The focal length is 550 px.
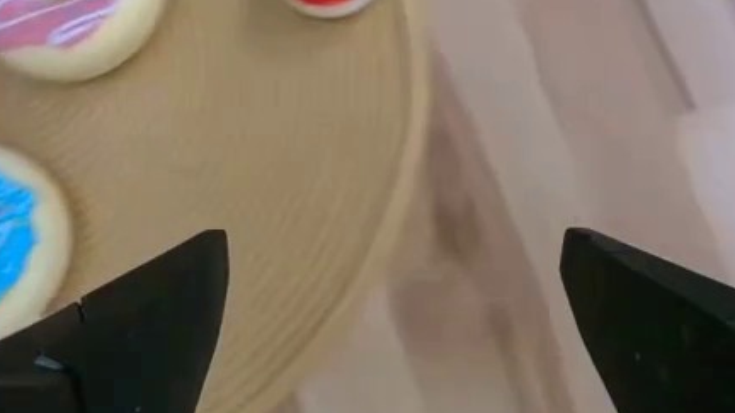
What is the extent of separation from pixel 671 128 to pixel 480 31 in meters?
0.09

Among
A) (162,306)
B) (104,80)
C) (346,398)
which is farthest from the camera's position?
(104,80)

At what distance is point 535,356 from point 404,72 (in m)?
0.12

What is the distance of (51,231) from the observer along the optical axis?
0.21m

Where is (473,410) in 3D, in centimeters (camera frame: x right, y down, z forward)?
(4.0, 7.6, 21.4)

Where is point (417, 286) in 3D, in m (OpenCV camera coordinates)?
(0.020, 0.031, 0.222)

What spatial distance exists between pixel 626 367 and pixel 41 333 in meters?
0.09

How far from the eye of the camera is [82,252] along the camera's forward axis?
8.94 inches

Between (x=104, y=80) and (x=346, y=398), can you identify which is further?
(x=104, y=80)

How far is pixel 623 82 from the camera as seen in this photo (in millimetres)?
230

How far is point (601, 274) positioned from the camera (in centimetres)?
10.2

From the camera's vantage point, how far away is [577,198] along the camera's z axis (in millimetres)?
224

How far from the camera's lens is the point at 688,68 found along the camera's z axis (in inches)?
9.05

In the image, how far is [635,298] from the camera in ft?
0.30

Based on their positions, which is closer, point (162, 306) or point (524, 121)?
point (162, 306)

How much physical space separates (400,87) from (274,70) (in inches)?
2.15

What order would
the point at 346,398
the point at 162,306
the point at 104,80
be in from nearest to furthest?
the point at 162,306
the point at 346,398
the point at 104,80

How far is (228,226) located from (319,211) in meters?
0.04

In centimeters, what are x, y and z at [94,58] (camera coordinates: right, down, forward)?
(-11.2, -6.1, 22.1)

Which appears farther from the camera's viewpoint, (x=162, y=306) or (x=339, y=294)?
(x=339, y=294)

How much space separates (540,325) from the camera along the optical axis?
0.22 meters

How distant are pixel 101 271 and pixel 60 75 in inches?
3.28

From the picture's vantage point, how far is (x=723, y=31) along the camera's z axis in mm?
231
